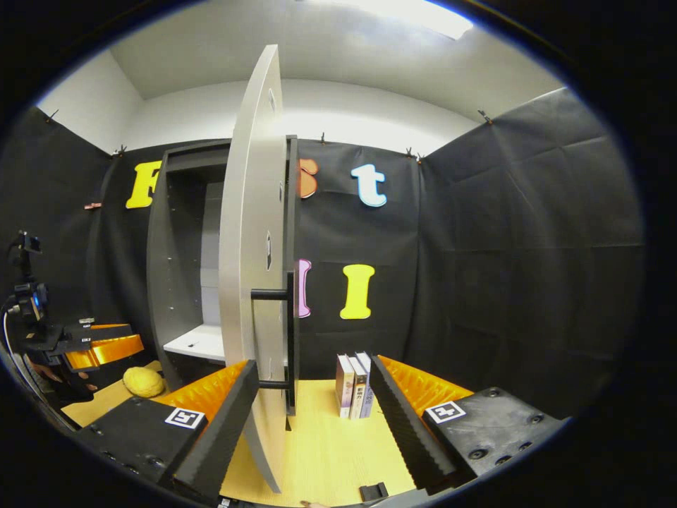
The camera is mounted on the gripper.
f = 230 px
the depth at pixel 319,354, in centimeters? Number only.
96.5
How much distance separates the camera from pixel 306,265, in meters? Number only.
0.982
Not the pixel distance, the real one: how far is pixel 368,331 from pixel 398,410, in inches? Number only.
39.5
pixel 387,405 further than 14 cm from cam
No
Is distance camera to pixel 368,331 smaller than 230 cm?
Yes
